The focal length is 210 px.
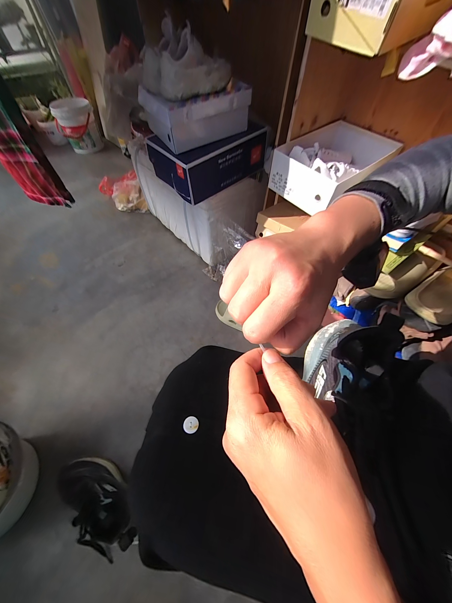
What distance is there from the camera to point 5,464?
0.470 metres

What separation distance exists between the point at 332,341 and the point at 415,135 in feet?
2.102

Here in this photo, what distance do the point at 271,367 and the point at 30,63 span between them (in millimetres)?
2557

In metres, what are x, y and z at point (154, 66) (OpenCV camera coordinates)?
(-0.164, -0.533, 0.484)

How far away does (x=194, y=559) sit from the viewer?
0.772 ft

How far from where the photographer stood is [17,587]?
466 millimetres

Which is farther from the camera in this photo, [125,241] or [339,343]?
[125,241]

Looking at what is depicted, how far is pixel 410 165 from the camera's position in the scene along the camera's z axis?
0.214 meters

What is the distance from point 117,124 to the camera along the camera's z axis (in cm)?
74.3

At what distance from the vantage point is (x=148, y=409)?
0.661m

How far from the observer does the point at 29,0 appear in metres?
1.239

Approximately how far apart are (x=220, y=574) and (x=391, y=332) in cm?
34.3

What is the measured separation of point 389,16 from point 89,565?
119.1cm

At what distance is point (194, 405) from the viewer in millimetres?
297

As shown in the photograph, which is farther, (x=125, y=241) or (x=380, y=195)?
(x=125, y=241)

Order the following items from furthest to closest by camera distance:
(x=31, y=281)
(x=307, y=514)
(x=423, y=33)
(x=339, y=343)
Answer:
1. (x=31, y=281)
2. (x=423, y=33)
3. (x=339, y=343)
4. (x=307, y=514)

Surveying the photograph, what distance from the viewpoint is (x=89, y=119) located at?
1.391 m

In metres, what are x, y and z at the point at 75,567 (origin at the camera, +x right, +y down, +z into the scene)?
(-0.341, 0.600, 0.459)

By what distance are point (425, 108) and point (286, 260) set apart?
0.708 meters

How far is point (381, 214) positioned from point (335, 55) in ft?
1.699

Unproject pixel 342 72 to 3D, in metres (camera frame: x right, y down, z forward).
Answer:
(0.276, -0.543, 0.510)

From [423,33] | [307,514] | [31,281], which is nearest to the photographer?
[307,514]

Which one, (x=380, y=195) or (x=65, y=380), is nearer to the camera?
(x=380, y=195)
